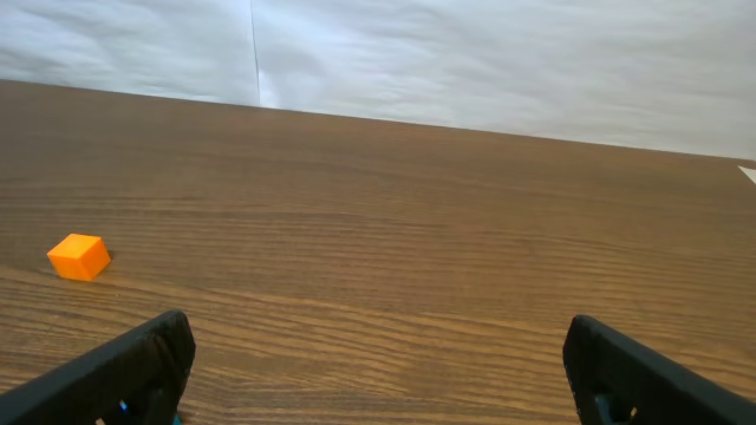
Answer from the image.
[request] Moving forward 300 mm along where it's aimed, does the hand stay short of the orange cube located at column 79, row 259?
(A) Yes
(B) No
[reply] B
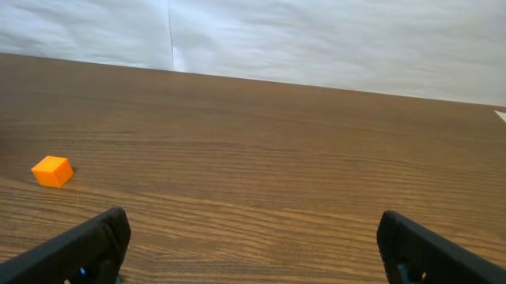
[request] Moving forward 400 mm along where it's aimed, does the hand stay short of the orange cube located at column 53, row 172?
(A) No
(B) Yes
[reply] A
